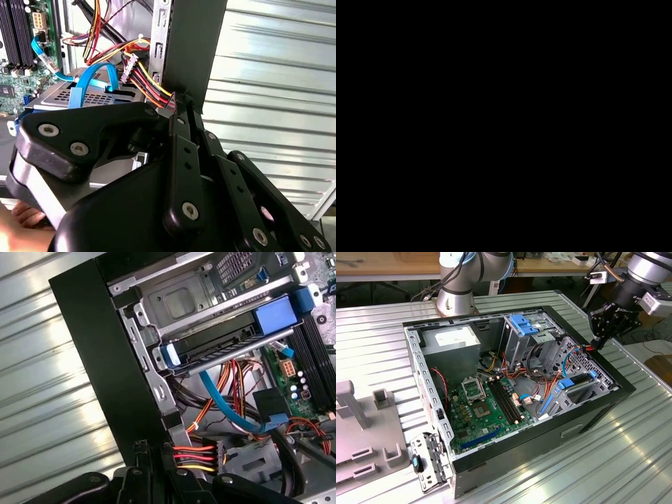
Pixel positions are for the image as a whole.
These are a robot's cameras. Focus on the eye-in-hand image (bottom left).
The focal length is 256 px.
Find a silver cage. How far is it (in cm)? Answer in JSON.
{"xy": [186, 300], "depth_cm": 34.6}
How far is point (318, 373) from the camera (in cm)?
32.6
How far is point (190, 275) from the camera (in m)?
0.345
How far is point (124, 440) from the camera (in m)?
0.180
